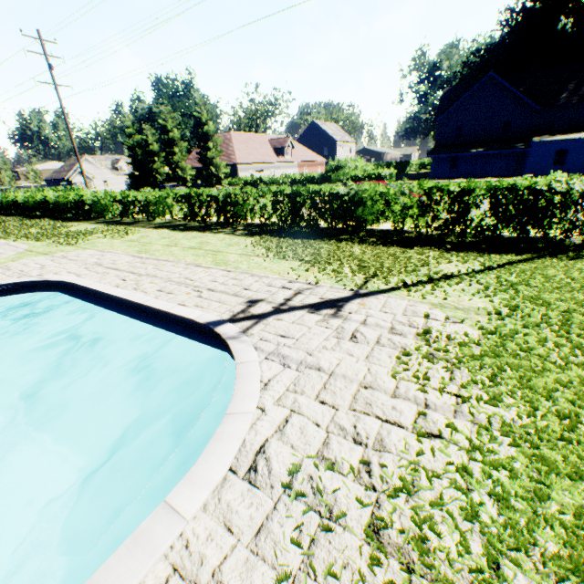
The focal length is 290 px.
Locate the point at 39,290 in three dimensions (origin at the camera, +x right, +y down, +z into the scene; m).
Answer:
(-7.37, -0.04, 8.53)

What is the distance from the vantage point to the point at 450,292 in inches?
234

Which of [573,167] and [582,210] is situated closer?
[582,210]

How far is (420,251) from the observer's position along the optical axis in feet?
28.4

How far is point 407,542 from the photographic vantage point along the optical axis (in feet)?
6.84

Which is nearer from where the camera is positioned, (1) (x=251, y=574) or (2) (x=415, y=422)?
(1) (x=251, y=574)

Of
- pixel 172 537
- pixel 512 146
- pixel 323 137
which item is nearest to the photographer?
pixel 172 537

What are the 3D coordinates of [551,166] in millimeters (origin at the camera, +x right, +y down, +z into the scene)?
(26866, -12985, 30219)

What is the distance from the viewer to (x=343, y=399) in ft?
11.2

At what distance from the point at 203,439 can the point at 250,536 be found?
501 centimetres

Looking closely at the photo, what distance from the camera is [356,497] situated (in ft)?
7.79

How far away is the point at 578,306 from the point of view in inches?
195

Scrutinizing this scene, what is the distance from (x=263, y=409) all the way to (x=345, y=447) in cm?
101

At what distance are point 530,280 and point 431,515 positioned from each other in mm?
5886

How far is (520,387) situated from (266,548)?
316 cm

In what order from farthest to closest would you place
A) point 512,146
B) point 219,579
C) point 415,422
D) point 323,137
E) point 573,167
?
point 323,137, point 512,146, point 573,167, point 415,422, point 219,579

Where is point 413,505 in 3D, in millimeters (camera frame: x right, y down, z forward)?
(944, 1652, 2264)

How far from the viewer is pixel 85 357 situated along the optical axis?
938cm

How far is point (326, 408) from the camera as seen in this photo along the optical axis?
10.8 feet

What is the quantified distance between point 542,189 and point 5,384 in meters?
16.4

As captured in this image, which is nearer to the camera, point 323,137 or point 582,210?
point 582,210

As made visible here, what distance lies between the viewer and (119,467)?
604 centimetres

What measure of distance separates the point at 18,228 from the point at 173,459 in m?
20.7
